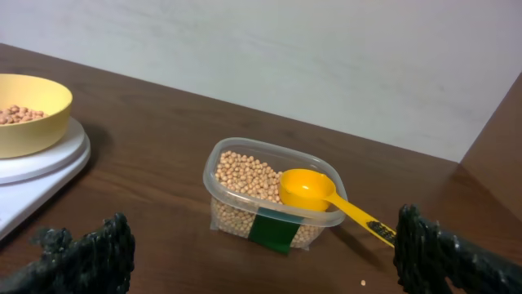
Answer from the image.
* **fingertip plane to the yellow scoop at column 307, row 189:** 19.5 cm
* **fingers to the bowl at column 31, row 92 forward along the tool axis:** 24.0 cm
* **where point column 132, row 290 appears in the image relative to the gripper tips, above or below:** below
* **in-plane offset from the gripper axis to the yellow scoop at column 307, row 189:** right: 5.7 cm, then down: 10.7 cm
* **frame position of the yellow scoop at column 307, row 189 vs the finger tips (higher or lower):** higher
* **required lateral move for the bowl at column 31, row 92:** left
